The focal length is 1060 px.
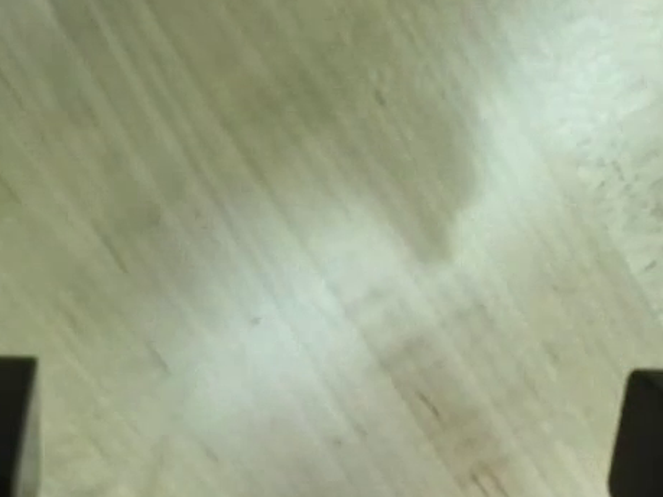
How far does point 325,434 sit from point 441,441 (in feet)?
0.078

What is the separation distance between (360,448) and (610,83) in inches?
3.25

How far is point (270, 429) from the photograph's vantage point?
0.688ft

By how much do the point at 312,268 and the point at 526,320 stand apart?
43 mm

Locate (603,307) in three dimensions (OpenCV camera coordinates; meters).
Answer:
(0.051, 0.011, 0.214)

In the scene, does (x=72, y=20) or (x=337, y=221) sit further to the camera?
(x=337, y=221)

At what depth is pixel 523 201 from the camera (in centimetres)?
20.3

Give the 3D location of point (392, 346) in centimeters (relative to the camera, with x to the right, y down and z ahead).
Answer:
(1.1, 1.9, 20.8)

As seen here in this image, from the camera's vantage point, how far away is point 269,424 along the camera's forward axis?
0.209 m

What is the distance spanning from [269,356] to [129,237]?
0.119 feet

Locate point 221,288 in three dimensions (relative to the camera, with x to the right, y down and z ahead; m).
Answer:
(-0.021, 0.007, 0.197)

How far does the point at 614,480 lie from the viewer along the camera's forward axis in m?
0.171

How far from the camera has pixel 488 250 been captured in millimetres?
205

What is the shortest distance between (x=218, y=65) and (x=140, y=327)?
51 millimetres

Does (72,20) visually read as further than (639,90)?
No

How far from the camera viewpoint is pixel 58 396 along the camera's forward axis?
198mm

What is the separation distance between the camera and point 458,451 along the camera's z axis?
220mm

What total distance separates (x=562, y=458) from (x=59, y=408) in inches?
4.03

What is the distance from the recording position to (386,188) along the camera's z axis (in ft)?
0.645

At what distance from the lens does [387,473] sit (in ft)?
0.717
